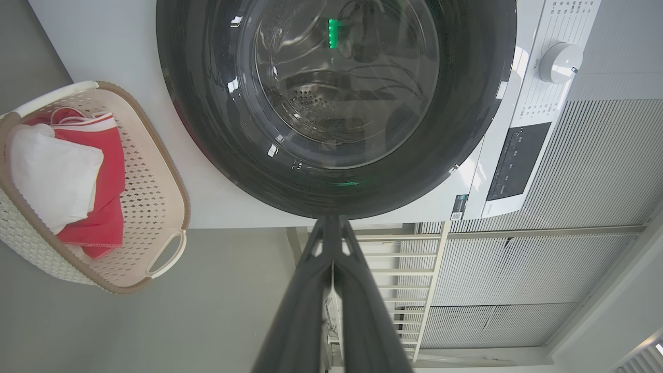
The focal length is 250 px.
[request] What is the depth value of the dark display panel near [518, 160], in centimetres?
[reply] Approximately 49.9 cm.
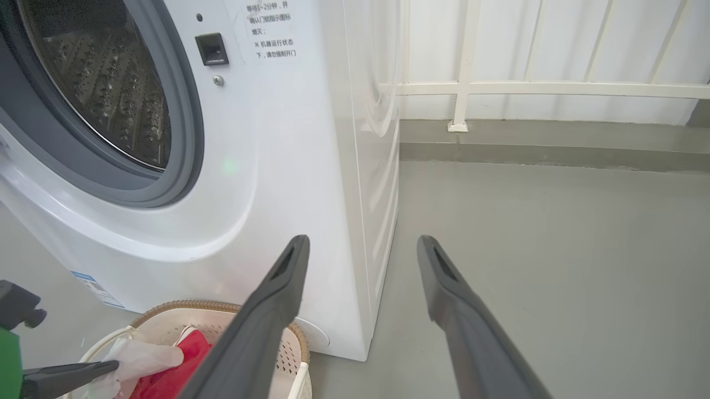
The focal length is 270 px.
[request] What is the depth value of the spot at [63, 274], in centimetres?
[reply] Approximately 74.1 cm.
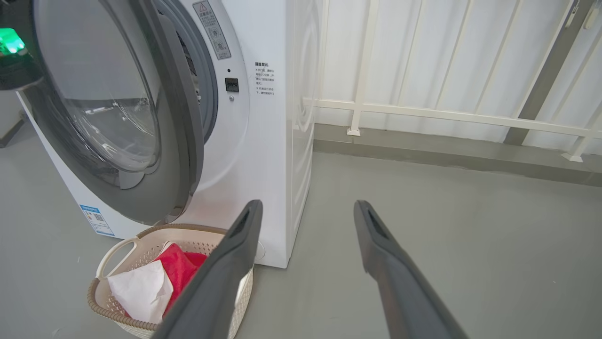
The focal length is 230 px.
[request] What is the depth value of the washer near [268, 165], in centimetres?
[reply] Approximately 45.4 cm.
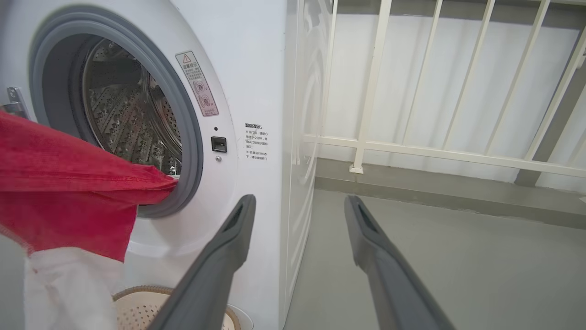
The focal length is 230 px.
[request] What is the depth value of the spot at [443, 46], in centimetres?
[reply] Approximately 103.9 cm.
